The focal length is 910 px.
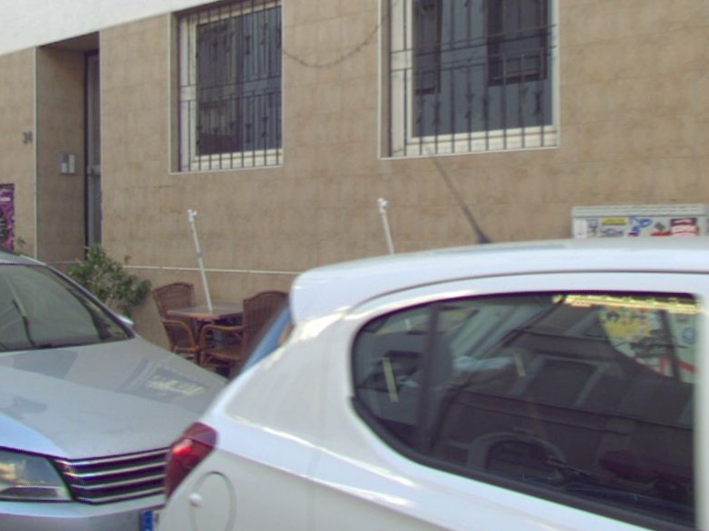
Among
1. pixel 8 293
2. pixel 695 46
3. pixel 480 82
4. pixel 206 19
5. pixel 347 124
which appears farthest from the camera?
pixel 206 19

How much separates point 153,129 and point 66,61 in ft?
7.08

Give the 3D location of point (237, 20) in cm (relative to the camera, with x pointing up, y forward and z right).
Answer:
(227, 851, -112)

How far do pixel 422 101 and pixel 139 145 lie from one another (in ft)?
10.4

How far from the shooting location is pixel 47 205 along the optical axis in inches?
384

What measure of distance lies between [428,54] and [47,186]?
192 inches

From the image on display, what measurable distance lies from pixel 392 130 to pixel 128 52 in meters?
3.19

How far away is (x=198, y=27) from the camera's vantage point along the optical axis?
823 cm

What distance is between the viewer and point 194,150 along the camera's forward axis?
830cm

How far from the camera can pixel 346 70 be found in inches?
273

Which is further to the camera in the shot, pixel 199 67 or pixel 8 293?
pixel 199 67

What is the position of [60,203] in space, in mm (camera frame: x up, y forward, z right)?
(666, 9874, -3252)

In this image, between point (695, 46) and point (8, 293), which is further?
point (695, 46)

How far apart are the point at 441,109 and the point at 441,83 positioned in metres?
0.21

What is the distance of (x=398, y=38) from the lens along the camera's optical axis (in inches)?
267

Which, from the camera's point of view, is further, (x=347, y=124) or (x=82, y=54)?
(x=82, y=54)

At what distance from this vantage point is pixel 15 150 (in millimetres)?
9826

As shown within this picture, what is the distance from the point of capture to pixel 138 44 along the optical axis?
27.8ft

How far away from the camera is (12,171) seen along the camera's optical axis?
9915 millimetres

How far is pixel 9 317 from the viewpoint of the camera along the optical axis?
208 inches

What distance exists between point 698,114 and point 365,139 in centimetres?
242

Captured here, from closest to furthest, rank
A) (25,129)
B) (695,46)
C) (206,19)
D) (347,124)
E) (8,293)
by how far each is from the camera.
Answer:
1. (8,293)
2. (695,46)
3. (347,124)
4. (206,19)
5. (25,129)

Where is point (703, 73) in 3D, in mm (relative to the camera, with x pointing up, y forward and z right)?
(1072, 5300, 1989)
